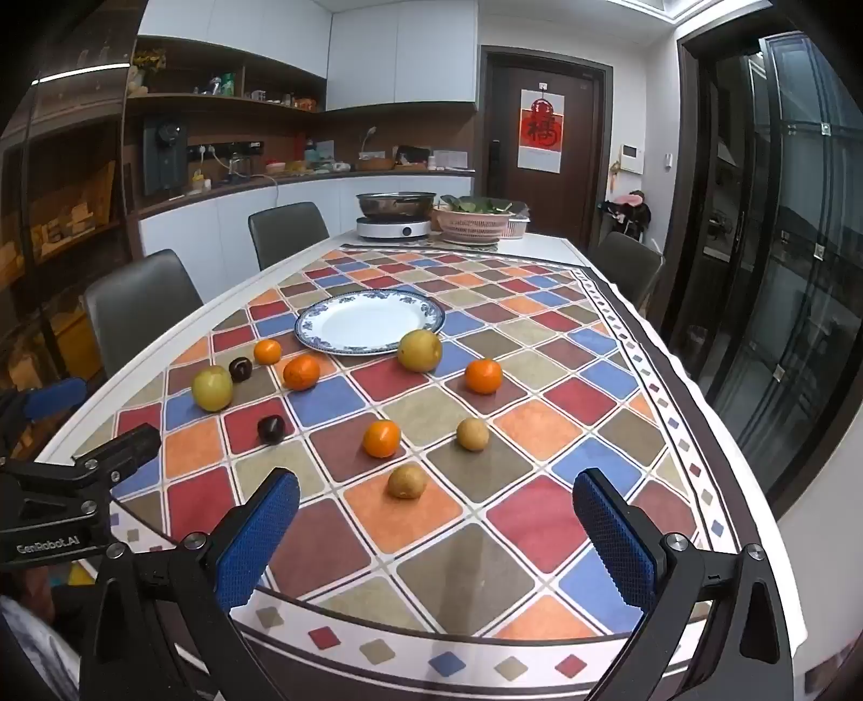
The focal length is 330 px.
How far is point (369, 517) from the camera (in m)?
0.222
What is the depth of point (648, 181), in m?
1.690
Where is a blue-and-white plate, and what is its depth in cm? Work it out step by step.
Pixel: (370, 322)
Endpoints: (295, 333), (443, 313)
Size in the image = √((443 - 295)² + (333 - 313)²) = 149 px
Actual size ≈ 21.5 cm
Distance = focal length × actual size / size in the image = 330 × 21.5 / 149 = 47.6 cm
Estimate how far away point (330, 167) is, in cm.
196.1
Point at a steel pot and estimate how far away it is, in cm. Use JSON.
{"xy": [378, 205], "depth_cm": 92.7}
